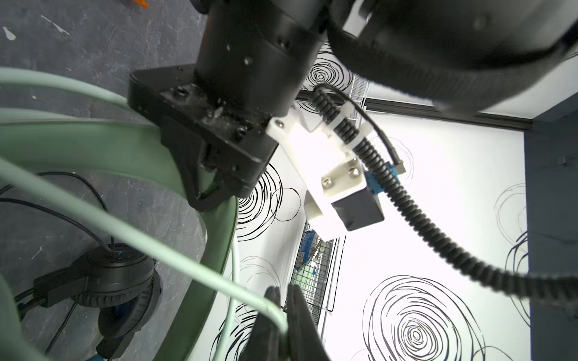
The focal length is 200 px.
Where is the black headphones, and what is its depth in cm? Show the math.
Pixel: (111, 281)
Edges: (69, 266), (146, 322)
Size in pixels = √((146 - 69)² + (322 - 266)²) = 95 px
Real size ≈ 14.3 cm
Depth = focal length × real size / size in pixels = 200 × 14.3 / 95 = 30.1 cm
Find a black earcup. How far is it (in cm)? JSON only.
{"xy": [115, 326], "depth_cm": 31.7}
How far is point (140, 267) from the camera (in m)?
0.31
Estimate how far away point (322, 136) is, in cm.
12.2
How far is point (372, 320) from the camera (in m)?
0.60
